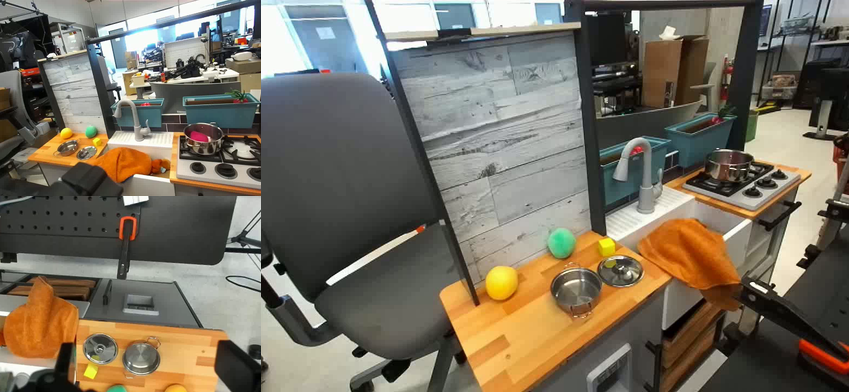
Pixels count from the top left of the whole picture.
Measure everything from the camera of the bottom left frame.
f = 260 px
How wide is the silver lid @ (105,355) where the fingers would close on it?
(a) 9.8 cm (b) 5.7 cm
a
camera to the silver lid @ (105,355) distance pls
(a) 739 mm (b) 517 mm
a
